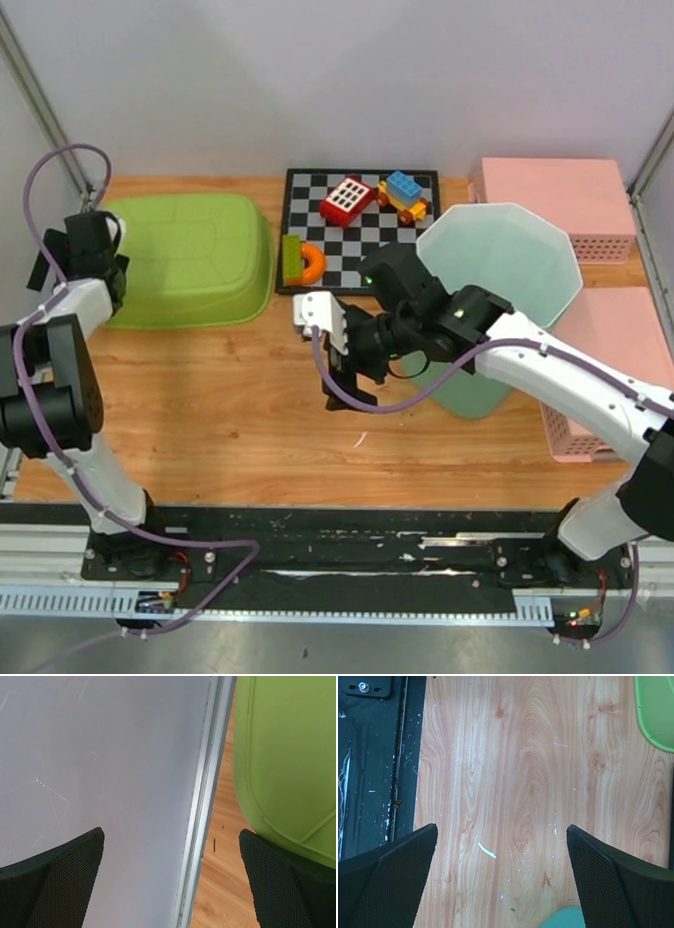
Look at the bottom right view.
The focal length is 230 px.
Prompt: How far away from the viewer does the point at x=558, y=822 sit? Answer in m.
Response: That's 0.341 meters.

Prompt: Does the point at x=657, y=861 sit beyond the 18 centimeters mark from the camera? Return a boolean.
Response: true

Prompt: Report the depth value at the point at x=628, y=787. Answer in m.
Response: It's about 0.346 meters away.

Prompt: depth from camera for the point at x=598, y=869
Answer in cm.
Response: The depth is 9.7 centimeters.

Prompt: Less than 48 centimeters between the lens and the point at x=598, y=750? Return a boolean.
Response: true

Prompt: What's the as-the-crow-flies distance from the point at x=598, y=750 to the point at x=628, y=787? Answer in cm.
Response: It's about 7.5 centimeters.

